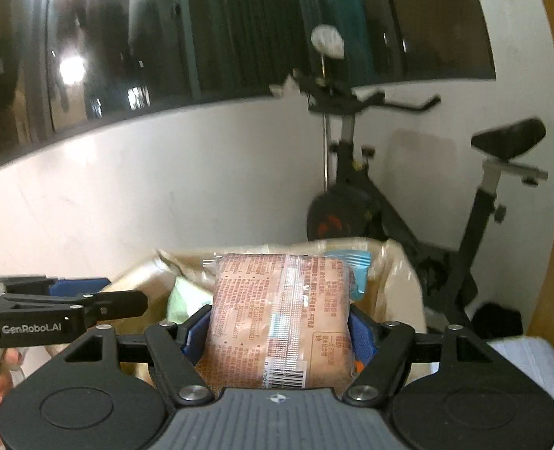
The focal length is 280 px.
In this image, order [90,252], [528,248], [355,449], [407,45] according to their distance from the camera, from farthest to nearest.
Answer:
[407,45]
[90,252]
[528,248]
[355,449]

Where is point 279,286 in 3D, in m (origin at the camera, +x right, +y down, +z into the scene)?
(0.001, 0.028, 0.128)

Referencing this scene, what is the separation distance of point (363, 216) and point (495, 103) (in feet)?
2.382

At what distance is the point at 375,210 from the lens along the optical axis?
1085 millimetres

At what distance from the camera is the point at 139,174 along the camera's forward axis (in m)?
1.053

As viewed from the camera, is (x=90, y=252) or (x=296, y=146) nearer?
(x=90, y=252)

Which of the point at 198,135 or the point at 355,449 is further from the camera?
the point at 198,135

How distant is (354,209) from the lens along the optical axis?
116.1 centimetres

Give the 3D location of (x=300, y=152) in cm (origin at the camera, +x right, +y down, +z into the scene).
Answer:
(12.1, -38.3, 149.7)

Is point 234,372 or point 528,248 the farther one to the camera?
point 528,248

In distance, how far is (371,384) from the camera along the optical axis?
58 millimetres

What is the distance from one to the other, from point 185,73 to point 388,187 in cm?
112.4

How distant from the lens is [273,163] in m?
1.405

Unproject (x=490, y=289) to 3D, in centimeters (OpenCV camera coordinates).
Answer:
(88.4, 25.4, 94.3)

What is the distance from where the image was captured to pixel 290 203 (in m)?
1.505

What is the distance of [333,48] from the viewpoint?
1.402 metres

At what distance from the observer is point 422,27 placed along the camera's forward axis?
1.025m

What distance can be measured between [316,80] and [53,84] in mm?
1198

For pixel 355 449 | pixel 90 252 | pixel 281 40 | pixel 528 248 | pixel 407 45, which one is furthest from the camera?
pixel 281 40

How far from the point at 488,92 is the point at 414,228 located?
0.724 meters

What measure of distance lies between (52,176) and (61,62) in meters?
0.587

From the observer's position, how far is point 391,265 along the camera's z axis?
0.809ft

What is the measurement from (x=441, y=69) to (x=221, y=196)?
117.6cm
